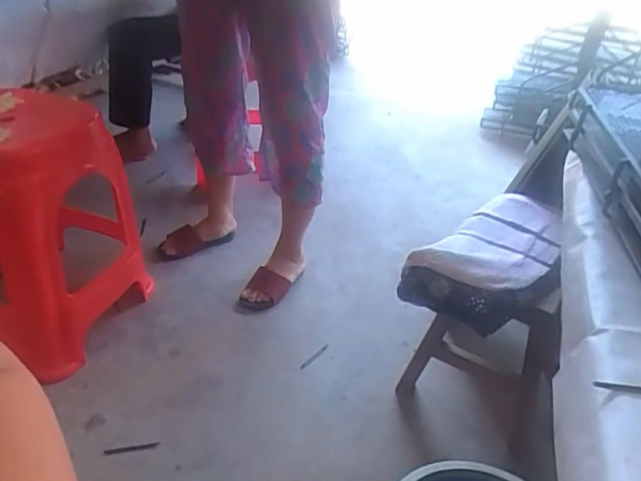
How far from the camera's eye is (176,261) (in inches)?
52.70

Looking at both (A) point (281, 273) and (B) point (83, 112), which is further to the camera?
(A) point (281, 273)

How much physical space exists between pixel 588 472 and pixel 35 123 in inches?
38.77

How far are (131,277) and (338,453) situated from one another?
0.537 metres

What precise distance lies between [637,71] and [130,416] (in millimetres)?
2328

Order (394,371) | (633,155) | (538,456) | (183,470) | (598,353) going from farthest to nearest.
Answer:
(394,371) → (538,456) → (183,470) → (633,155) → (598,353)

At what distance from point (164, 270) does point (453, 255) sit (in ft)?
2.389

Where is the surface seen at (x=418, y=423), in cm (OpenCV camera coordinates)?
(19.7, 36.9, 112.5)

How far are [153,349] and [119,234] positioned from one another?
288 mm

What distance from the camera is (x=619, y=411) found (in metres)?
0.465

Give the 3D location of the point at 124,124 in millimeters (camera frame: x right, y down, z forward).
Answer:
(-550, -325, 1514)

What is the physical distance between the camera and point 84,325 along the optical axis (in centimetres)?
99.9

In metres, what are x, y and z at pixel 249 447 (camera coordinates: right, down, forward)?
(-0.127, 0.367, 0.971)

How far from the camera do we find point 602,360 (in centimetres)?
51.4

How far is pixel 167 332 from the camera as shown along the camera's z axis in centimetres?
116.3

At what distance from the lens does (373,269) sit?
141.6cm

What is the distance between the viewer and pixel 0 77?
1.042 m

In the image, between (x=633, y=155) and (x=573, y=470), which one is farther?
(x=633, y=155)

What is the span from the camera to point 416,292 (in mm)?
933

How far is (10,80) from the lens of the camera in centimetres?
105.0

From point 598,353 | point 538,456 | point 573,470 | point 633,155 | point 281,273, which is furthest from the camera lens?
point 281,273

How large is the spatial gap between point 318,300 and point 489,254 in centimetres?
46.8
